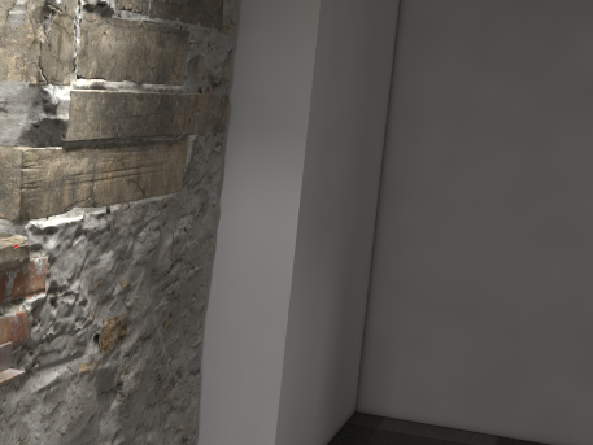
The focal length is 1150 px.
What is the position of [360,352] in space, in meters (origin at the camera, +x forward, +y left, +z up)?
(5.24, -0.29, -0.59)

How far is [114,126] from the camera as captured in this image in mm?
3025

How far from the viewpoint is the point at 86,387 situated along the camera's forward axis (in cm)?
307

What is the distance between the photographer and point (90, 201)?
298cm

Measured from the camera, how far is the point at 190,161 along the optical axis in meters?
3.60

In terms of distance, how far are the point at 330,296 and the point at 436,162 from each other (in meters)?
0.95

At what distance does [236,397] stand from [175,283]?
0.59 meters

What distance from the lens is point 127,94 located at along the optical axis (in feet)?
10.1

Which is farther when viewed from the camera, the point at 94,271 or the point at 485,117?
the point at 485,117

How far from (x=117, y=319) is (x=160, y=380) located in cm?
48

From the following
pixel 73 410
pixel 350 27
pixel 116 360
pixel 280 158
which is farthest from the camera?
pixel 350 27

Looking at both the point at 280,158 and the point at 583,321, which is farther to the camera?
the point at 583,321

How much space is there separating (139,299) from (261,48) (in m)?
1.01

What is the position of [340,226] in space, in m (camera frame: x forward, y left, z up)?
(4.52, -0.17, -0.01)

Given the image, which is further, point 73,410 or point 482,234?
point 482,234

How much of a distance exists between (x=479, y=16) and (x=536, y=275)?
3.84 ft

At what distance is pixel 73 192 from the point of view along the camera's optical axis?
2875mm

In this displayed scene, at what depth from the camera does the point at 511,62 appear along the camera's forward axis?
4972 mm

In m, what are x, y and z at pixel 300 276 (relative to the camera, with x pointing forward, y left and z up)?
(4.02, -0.02, -0.19)

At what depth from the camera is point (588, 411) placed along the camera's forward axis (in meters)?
5.03

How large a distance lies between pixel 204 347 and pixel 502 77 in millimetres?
1891

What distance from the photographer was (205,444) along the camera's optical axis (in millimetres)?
4050

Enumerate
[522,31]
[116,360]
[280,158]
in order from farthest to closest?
[522,31]
[280,158]
[116,360]
